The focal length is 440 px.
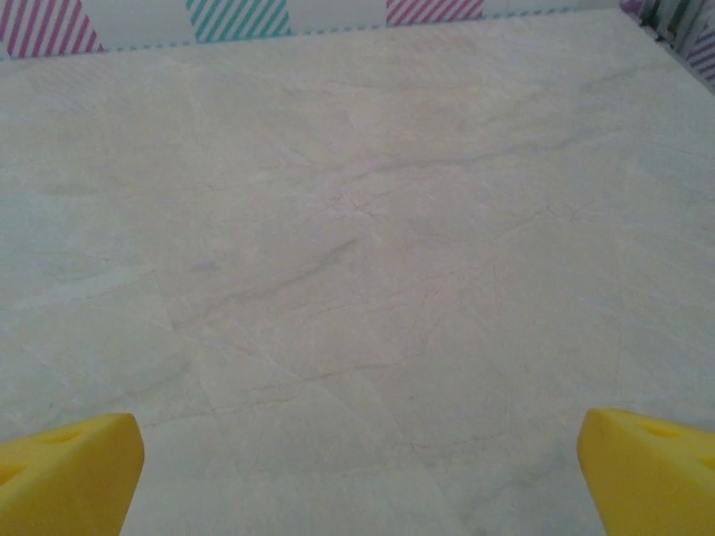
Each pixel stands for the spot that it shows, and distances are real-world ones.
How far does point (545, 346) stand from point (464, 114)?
17.1 cm

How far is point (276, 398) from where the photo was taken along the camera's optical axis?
172 millimetres

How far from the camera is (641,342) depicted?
177mm

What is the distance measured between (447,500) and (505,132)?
215 millimetres

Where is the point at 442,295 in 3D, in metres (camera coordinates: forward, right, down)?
(0.197, 0.041, 0.012)

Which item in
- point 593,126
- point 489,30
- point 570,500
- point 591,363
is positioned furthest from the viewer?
point 489,30

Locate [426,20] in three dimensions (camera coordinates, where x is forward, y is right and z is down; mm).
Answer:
(400, 68, -229)

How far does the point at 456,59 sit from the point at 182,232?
0.792 feet

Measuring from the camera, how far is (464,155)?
0.26 m

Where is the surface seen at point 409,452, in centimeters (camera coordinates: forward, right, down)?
(15.6, 2.0, 6.5)

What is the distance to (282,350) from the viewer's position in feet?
0.61

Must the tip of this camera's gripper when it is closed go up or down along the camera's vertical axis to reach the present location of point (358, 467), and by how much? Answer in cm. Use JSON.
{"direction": "down", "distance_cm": 3.4}

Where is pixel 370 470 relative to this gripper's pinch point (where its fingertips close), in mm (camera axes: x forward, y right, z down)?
(60, 5, 35)

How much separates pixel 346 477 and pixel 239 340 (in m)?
0.07

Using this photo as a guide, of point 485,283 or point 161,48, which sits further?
point 161,48

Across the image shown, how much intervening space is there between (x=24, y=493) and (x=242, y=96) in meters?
0.30

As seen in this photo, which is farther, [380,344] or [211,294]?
[211,294]

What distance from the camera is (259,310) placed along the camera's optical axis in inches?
7.79

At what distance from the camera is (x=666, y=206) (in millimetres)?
224

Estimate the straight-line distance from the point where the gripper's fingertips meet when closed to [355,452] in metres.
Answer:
0.07

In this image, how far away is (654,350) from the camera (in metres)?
0.17

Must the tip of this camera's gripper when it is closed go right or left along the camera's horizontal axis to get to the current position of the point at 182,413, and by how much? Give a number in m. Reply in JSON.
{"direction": "left", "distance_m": 0.067}

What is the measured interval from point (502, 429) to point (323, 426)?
0.07 meters

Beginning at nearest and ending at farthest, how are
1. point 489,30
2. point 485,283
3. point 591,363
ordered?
point 591,363, point 485,283, point 489,30

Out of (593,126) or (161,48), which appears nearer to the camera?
(593,126)

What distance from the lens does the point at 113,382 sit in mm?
180

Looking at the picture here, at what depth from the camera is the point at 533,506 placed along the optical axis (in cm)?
14.2
